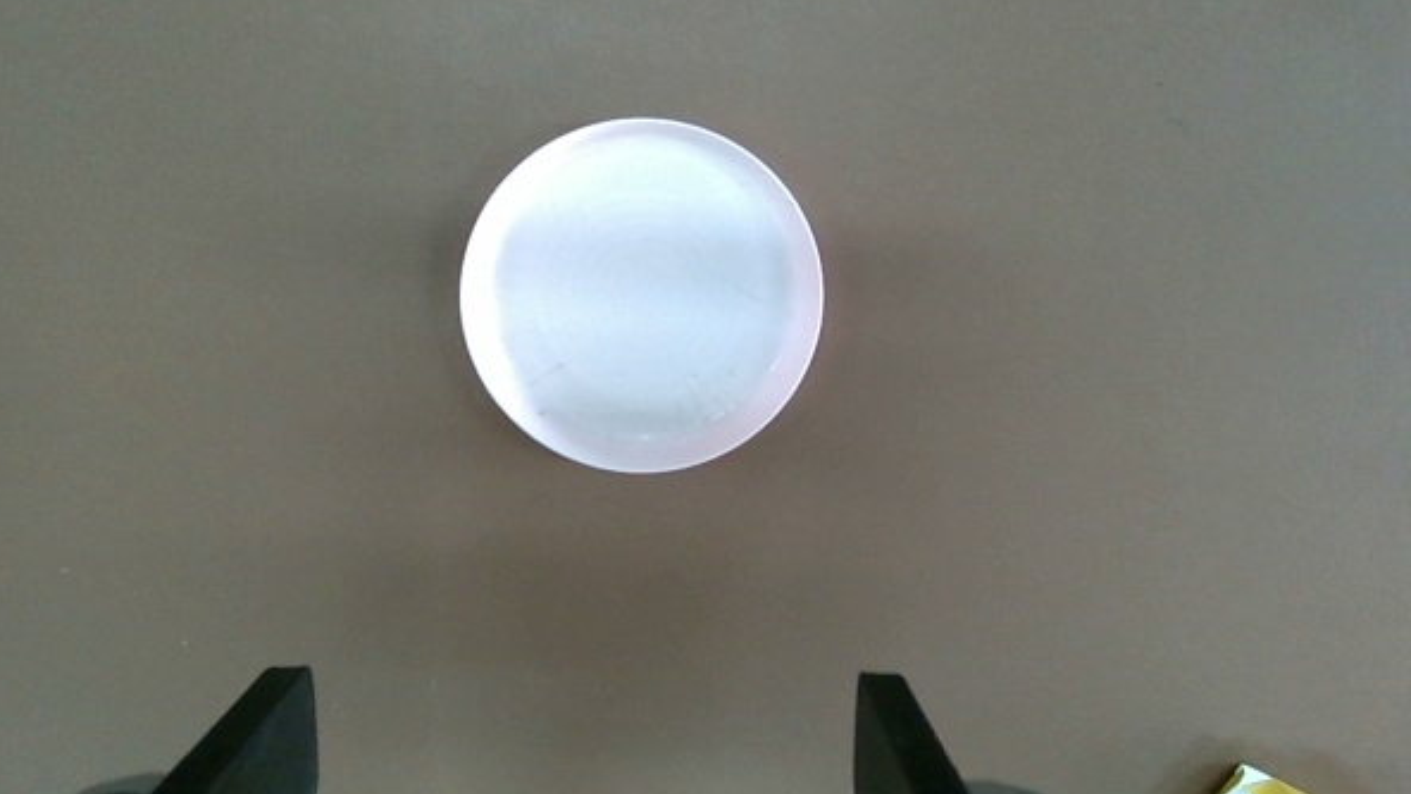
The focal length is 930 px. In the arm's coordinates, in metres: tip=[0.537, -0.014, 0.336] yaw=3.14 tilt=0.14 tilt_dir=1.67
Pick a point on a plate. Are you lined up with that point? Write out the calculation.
Plate: pixel (639, 296)
Spot straight below the gripper: (617, 313)
Error right in the picture ≈ 0.012 m
Error up in the picture ≈ 0.009 m
Picture right, in the arm's axes = (cos(yaw), sin(yaw)) = (cos(3.14), sin(3.14)) = (-1.000, 0.002)
Picture up, in the arm's axes = (-sin(yaw), cos(yaw)) = (-0.002, -1.000)
Move = error right × picture right + error up × picture up = 0.012 × (-1.000, 0.002) + 0.009 × (-0.002, -1.000) = (-0.012, -0.009) m
Goal = tip + move = (0.537, -0.014) + (-0.012, -0.009) = (0.525, -0.023) m
Length of the move = √((-0.012)² + (-0.009)²) = 0.015 m
Lined up (within 0.02 m)? 0.015 < 0.02, so yes
